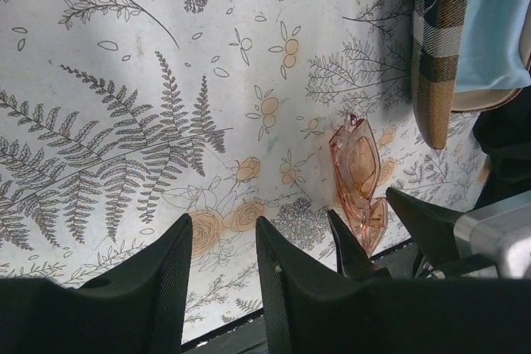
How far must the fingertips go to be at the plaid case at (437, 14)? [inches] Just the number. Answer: 6.5
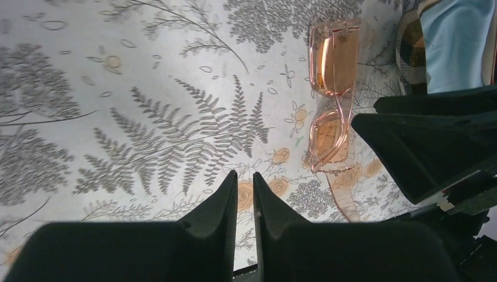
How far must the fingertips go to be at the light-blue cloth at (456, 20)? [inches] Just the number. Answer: 9.7
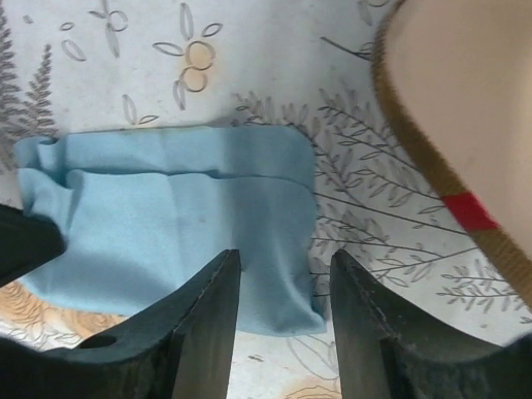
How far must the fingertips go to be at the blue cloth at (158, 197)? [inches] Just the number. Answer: 2.0
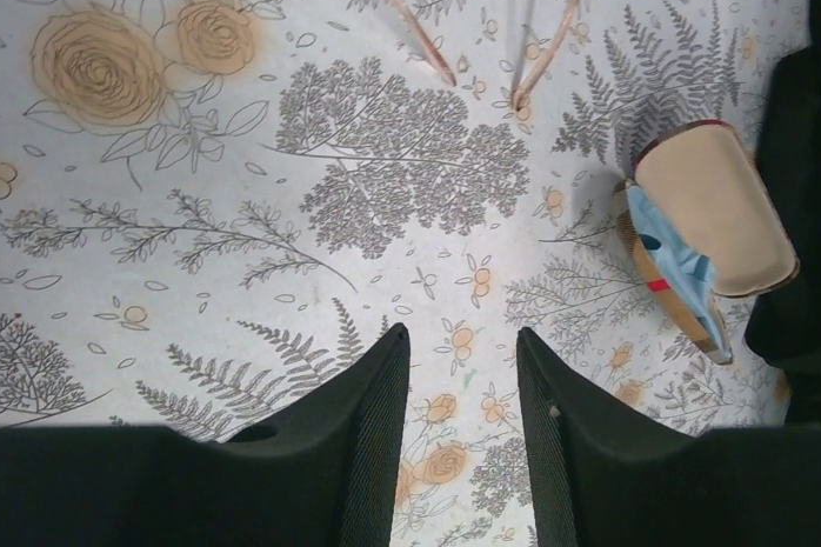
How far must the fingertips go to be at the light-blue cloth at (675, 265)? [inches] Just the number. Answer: 7.8
